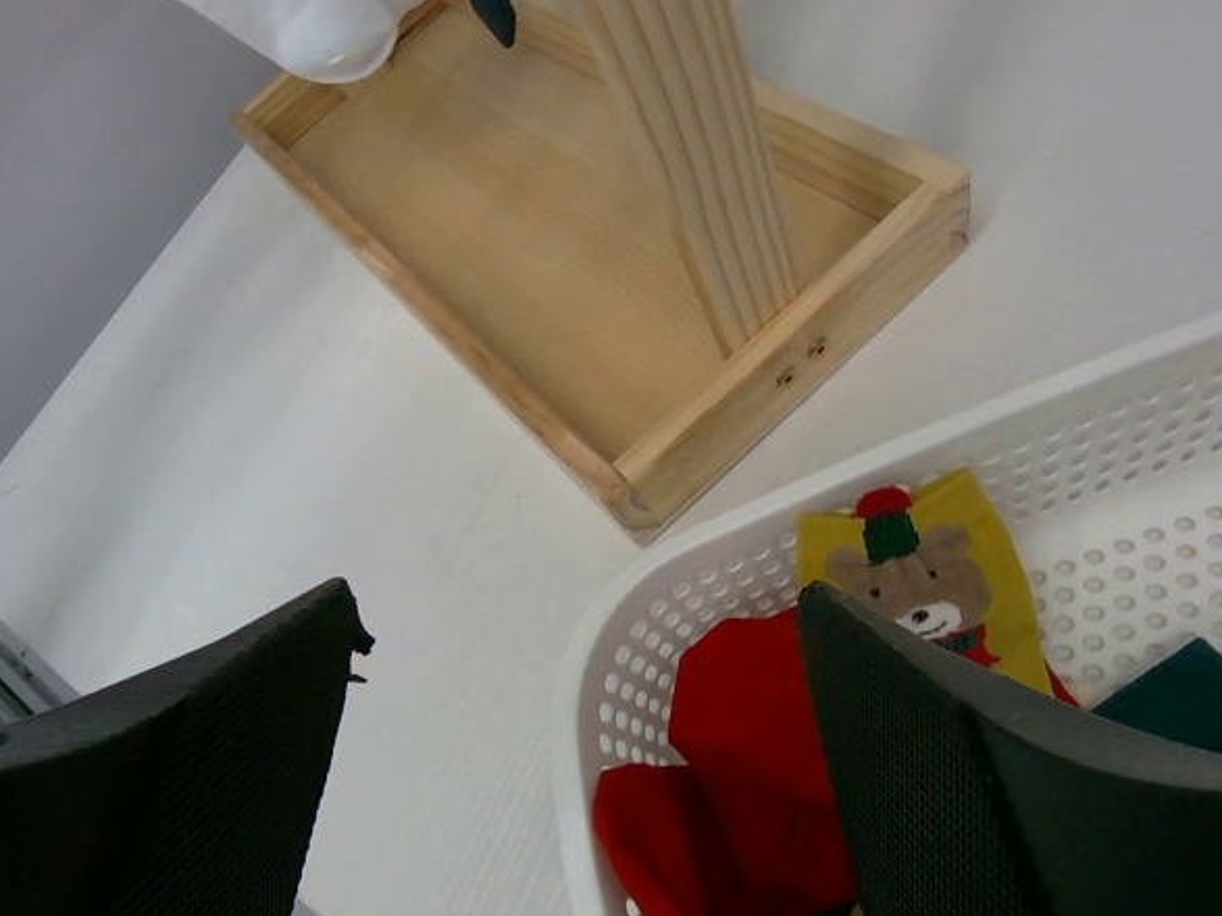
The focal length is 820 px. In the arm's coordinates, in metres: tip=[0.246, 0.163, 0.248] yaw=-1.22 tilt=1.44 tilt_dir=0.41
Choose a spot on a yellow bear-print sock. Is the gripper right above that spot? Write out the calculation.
Yellow bear-print sock: at (925, 554)
Going straight down, the gripper lands at: (777, 782)
Gap right in the image ≈ 0.066 m
Gap up in the image ≈ 0.066 m
Image right, in the arm's axes = (cos(yaw), sin(yaw)) = (cos(-1.22), sin(-1.22)) = (0.344, -0.939)
Image up, in the arm's axes = (-sin(yaw), cos(yaw)) = (0.939, 0.344)
Move = gap right × image right + gap up × image up = 0.066 × (0.344, -0.939) + 0.066 × (0.939, 0.344) = (0.085, -0.039) m
Target = tip + move = (0.246, 0.163) + (0.085, -0.039) = (0.331, 0.124) m
Distance to move = √(0.085² + (-0.039)²) = 0.094 m
Lined up (within 0.02 m)? 0.094 ≥ 0.02, so no
